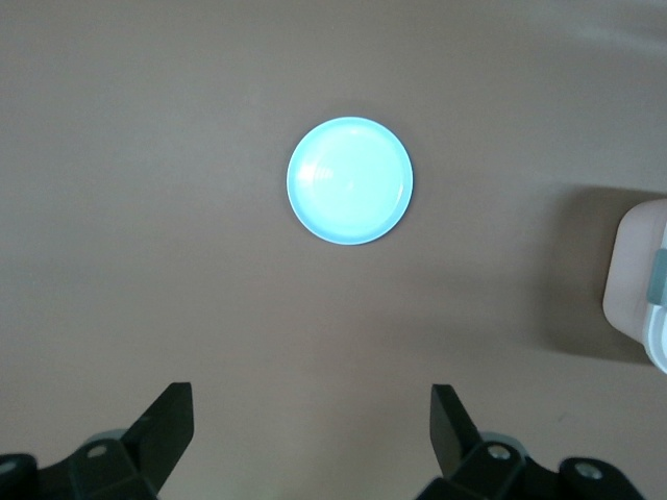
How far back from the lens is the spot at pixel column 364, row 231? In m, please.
0.611 metres
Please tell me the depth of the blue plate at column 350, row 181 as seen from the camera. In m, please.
0.606 metres
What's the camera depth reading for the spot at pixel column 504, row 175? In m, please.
0.597 metres
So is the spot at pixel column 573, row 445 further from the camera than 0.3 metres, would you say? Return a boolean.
true
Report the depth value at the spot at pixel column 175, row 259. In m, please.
0.642 metres
